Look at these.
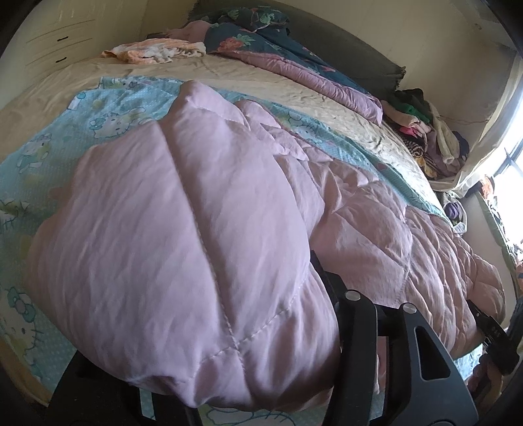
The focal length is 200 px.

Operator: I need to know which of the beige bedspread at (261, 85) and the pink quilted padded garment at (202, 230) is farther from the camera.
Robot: From the camera's viewpoint, the farther of the beige bedspread at (261, 85) and the pink quilted padded garment at (202, 230) is the beige bedspread.
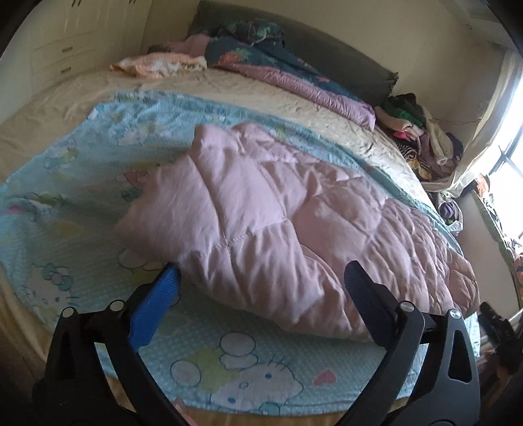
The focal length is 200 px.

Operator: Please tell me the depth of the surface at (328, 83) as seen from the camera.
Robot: The scene depth at the surface at (328, 83) is 44 inches.
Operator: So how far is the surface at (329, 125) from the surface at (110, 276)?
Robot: Taking depth into account, the surface at (329, 125) and the surface at (110, 276) are 37 inches apart.
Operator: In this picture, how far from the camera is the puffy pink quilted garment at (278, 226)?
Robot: The puffy pink quilted garment at (278, 226) sits 6 inches from the camera.
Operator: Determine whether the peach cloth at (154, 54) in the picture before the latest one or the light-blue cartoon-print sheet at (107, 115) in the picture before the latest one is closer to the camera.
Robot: Out of the peach cloth at (154, 54) in the picture before the latest one and the light-blue cartoon-print sheet at (107, 115) in the picture before the latest one, closest to the camera is the light-blue cartoon-print sheet.
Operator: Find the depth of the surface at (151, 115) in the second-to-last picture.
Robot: The depth of the surface at (151, 115) in the second-to-last picture is 12 inches.
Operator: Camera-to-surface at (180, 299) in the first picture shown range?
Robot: The distance from the camera to the surface at (180, 299) in the first picture shown is 2 inches.
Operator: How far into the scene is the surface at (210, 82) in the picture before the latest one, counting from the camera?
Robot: The surface at (210, 82) in the picture before the latest one lies at roughly 20 inches from the camera.
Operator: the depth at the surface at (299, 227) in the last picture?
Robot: Relative to the camera, the surface at (299, 227) in the last picture sits at a depth of 7 inches.
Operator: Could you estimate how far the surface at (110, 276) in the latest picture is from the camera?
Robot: The depth of the surface at (110, 276) in the latest picture is 6 inches.
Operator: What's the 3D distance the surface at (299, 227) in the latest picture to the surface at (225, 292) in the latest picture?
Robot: The distance from the surface at (299, 227) in the latest picture to the surface at (225, 292) in the latest picture is 4 inches.
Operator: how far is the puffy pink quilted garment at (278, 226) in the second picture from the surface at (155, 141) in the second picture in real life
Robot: A straight line from the surface at (155, 141) in the second picture to the puffy pink quilted garment at (278, 226) in the second picture would be 13 inches long.
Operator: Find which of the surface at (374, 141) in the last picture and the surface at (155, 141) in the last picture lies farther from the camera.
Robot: Out of the surface at (374, 141) in the last picture and the surface at (155, 141) in the last picture, the one further from the camera is the surface at (374, 141) in the last picture.
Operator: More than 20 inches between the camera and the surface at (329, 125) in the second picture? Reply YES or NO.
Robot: YES
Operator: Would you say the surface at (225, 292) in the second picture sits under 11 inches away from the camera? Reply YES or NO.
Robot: YES
